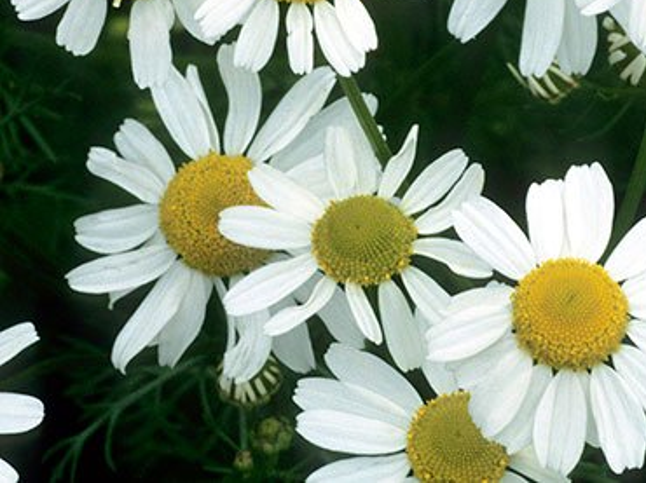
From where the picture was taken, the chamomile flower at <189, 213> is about 17.5 cm away.
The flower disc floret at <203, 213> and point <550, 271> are 3.0 cm apart.
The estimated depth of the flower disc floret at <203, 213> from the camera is 17.5 cm.
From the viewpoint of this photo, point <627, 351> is 16.0 cm away.
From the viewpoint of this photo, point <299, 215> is 16.8 cm away.
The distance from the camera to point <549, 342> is 15.8 cm.
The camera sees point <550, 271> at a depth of 16.1 cm.
